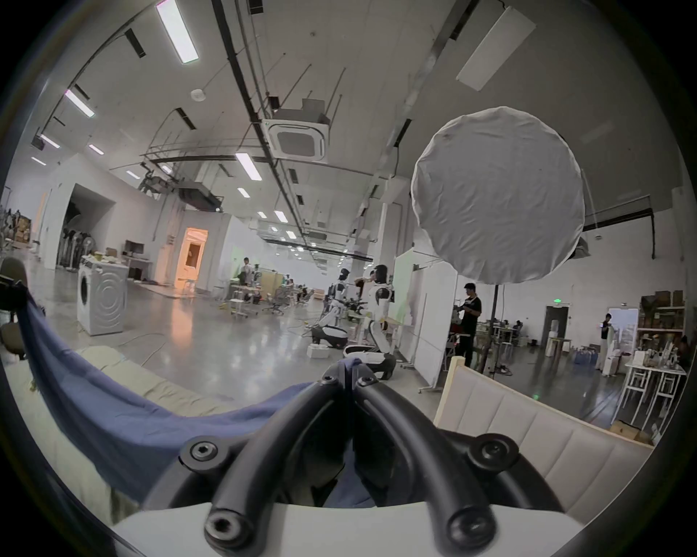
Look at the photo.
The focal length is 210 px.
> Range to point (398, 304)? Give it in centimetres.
381.9 cm
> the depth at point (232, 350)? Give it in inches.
100.7 in
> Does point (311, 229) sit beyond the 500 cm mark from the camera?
yes
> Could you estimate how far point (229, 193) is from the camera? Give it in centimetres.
637.2 cm
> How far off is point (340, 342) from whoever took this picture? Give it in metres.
3.684 m
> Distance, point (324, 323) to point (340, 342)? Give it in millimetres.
518 mm
